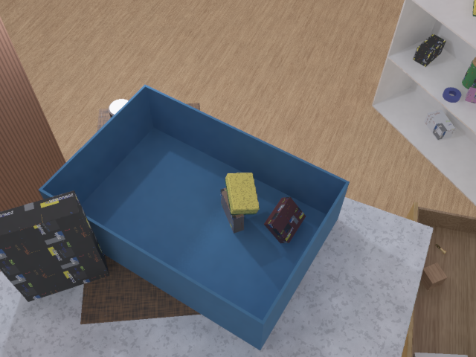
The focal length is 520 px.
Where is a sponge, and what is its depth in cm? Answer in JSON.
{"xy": [242, 193], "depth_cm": 126.7}
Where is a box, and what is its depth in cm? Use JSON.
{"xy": [285, 220], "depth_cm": 127.8}
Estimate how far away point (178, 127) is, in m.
1.444
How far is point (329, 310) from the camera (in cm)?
120.9
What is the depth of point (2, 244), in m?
1.004
